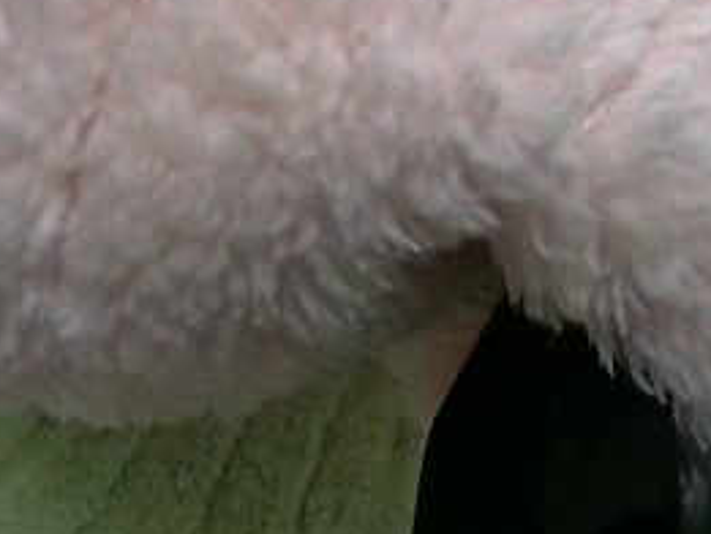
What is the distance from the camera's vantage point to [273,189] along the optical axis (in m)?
0.06

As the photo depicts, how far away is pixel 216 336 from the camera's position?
0.232ft

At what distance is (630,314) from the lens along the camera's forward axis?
2.42 inches

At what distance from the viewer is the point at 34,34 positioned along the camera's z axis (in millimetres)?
64

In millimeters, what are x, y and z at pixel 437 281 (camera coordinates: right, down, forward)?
(6, 1, 72)

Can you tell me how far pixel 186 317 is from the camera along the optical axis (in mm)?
69

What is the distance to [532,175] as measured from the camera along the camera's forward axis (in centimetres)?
6.0

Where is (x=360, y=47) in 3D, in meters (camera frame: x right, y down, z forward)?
(0.000, -0.012, 0.060)

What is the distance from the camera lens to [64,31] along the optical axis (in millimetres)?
63

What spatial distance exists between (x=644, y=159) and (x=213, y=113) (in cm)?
2.4

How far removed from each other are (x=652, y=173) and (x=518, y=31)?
11 mm

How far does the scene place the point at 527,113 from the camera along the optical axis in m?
0.06

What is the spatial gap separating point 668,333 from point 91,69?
0.04m

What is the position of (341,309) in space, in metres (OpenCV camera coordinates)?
(-0.001, 0.003, 0.071)

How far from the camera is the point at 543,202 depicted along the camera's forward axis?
6.0 centimetres

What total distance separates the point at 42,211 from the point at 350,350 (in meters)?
0.02

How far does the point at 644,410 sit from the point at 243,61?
31 millimetres

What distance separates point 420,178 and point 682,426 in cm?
2.2
